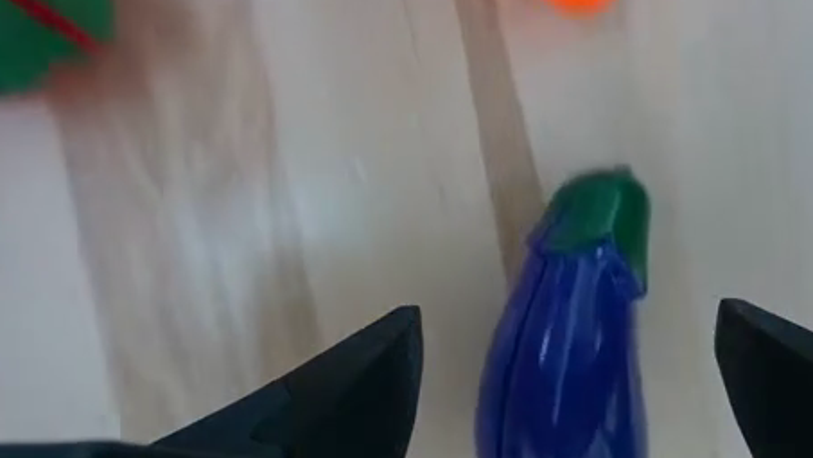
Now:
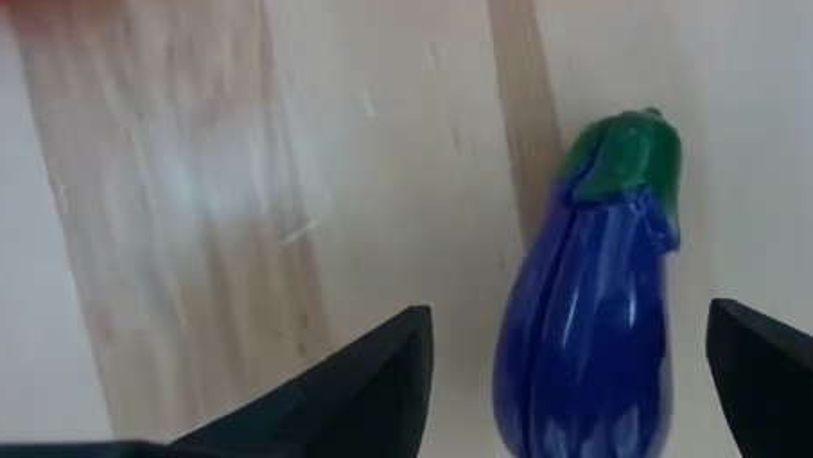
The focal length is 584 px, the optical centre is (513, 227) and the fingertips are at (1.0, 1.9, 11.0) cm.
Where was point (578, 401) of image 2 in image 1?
[551, 442]
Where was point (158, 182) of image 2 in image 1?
[174, 240]
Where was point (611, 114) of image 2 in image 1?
[583, 169]
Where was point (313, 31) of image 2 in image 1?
[312, 104]
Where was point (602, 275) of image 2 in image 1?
[572, 319]
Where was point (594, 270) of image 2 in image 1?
[565, 314]
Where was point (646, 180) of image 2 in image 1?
[609, 229]
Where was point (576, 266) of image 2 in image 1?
[548, 311]
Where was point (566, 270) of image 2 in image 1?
[533, 314]
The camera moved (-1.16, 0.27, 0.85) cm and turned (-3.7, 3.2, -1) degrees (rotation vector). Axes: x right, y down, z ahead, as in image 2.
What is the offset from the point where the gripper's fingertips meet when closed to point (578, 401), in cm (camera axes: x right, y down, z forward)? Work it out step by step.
In image 1: (551, 442)
Lens distortion: small
Corrected for the turn = (551, 442) rotated by (3.7, -3.2, 1) degrees = (515, 400)
Parallax in x = 515 - 578 = -63 px
Pixels from centre = 515 - 513 = 2 px
Depth = (focal length * move right - pixels from centre * move ahead) / parallax = (584 * (-1.16) - 2 * 0.85) / (-63) = (-677.44 - 1.7) / (-63) = -679.14 / (-63) = 10.8 cm
Right of the camera = (x - centre x) * depth / focal length = (578 - 513) * 10.8 / 584 = 1.2 cm
Down from the camera = (y - centre y) * depth / focal length = (401 - 227) * 10.8 / 584 = 3.2 cm
Offset = (right, down, depth) - fingertips = (1.2, 3.2, 10.8) - (1.0, 1.9, 11.0) = (0.2, 1.3, -0.2) cm
Would closing now pinch that exact spot? maybe
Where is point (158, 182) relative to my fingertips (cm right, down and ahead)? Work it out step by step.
In image 1: (174, 240)
Lens distortion: small
Corrected for the turn = (174, 240) rotated by (3.7, -3.2, 1) degrees = (129, 196)
Parallax in x = 129 - 158 = -29 px
Pixels from centre = 129 - 513 = -384 px
Depth = (focal length * move right - pixels from centre * move ahead) / parallax = (584 * (-1.16) - (-384) * 0.85) / (-29) = (-677.44 - (-326.4)) / (-29) = -351.04 / (-29) = 12.1 cm
Right of the camera = (x - centre x) * depth / focal length = (158 - 513) * 12.1 / 584 = -7.4 cm
Down from the camera = (y - centre y) * depth / focal length = (182 - 227) * 12.1 / 584 = -0.9 cm
Offset = (right, down, depth) - fingertips = (-7.4, -0.9, 12.1) - (1.0, 1.9, 11.0) = (-8.4, -2.8, 1.1) cm
Would closing now pinch that exact spot? no
